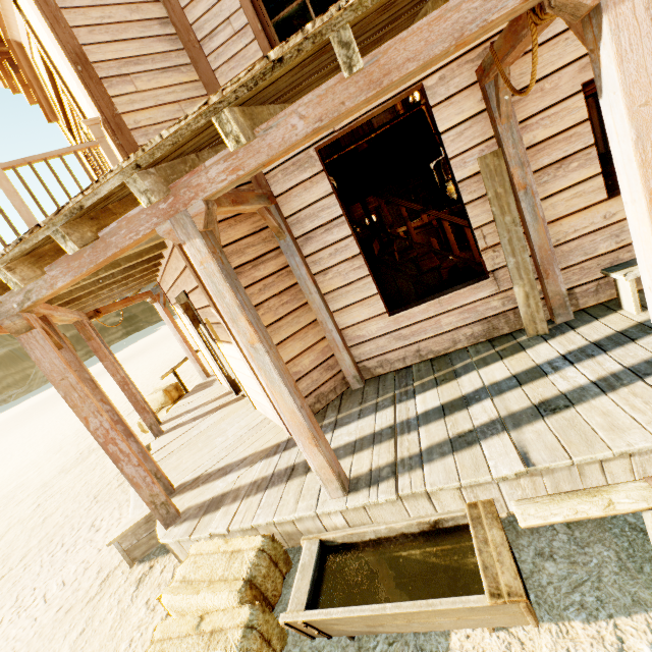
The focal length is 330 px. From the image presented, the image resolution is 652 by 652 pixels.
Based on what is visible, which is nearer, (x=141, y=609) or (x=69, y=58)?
(x=69, y=58)

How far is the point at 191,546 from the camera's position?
10.5 ft

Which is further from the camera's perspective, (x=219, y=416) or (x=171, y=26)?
(x=219, y=416)

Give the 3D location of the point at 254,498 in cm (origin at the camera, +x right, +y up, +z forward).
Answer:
(-75, -179, 338)

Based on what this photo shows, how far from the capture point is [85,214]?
7.57ft

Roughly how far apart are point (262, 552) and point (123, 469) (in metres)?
1.73

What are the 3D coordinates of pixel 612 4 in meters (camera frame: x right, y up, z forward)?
(1.32, 1.48, 1.50)

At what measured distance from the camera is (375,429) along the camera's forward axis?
351 cm

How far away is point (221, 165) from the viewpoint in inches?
81.6

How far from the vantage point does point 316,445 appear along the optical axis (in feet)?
8.87

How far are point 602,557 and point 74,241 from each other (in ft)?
13.1

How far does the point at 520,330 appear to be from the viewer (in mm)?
3984

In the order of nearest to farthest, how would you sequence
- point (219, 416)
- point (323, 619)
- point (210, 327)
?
point (323, 619) < point (210, 327) < point (219, 416)

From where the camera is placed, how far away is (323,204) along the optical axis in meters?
3.93

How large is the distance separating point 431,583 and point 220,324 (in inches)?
130

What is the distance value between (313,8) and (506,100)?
19.7 feet

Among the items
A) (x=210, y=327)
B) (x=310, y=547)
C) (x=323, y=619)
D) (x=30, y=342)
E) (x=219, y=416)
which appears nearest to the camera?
(x=323, y=619)

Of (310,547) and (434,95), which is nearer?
(310,547)

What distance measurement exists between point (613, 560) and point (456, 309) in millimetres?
2653

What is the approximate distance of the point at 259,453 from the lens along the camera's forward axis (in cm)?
414

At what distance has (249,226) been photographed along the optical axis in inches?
156

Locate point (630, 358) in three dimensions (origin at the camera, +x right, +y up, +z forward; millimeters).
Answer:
(2605, -275, 2793)

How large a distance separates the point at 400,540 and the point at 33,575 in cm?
589
